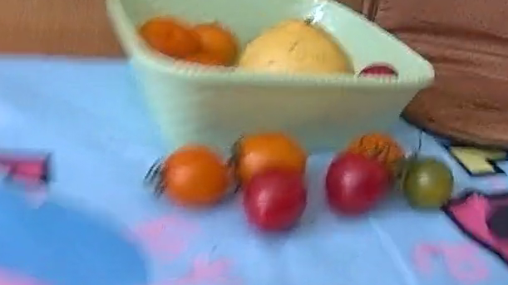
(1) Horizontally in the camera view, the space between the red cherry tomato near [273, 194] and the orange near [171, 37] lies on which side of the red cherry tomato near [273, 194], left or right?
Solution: Left
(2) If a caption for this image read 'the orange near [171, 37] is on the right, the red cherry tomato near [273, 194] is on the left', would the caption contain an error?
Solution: Yes
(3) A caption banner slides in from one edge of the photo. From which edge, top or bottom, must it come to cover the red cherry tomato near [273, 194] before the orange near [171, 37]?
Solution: Bottom
